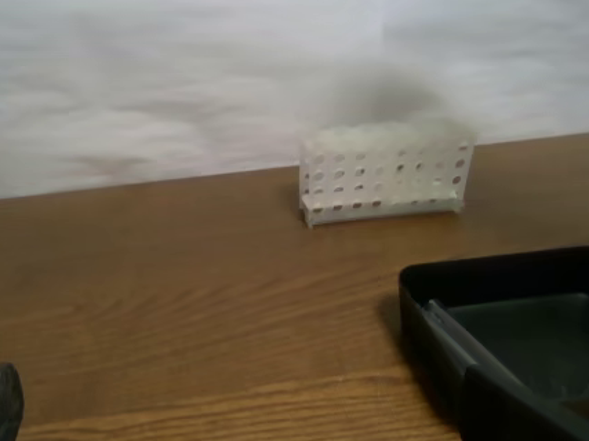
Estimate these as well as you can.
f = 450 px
In camera coordinates, the rack at pixel 386,174 has a depth of 19 inches.
From the look of it, the spot at 258,204 is 22 inches from the camera.
The segment joining the rack at pixel 386,174 and the spot at 426,181 has a length of 2 inches.
From the lens, the spot at 506,29 is about 25 inches away.
